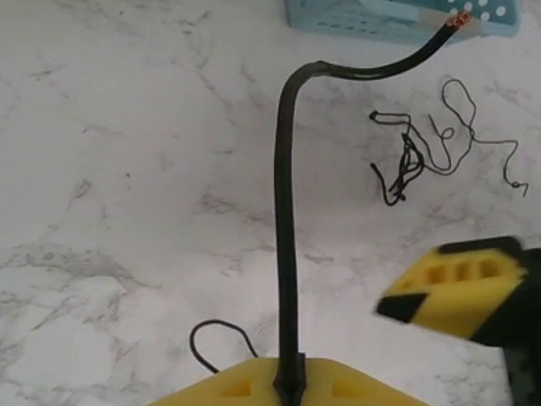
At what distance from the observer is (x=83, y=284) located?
0.336 meters

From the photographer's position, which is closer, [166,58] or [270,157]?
[166,58]

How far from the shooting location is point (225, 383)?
0.081 m

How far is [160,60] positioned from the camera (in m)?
0.381

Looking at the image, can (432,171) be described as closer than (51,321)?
No

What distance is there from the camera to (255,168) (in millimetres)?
418

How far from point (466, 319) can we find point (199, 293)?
18.2cm

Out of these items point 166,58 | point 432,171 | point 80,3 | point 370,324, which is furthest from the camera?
point 432,171

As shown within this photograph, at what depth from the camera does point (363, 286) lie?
0.469 metres

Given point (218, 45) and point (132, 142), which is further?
point (218, 45)

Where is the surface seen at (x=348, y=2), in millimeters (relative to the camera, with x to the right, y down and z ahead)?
(54, -137, 389)

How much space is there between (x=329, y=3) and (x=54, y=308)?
0.272 meters

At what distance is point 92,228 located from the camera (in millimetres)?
343

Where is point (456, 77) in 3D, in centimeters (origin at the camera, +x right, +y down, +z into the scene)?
(18.9, -12.8, 57.3)

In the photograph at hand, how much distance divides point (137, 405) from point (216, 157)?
0.561ft

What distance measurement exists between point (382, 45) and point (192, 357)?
0.319 meters

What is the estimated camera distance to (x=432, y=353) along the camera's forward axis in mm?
513

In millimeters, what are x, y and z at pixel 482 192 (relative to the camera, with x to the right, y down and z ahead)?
(220, -11, 582)

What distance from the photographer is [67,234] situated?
1.097ft

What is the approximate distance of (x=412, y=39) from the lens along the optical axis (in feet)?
1.674

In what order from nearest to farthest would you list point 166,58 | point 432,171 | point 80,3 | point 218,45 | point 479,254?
point 479,254
point 80,3
point 166,58
point 218,45
point 432,171

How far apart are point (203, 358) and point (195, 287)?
4.8 centimetres

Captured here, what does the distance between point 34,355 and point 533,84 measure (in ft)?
1.990
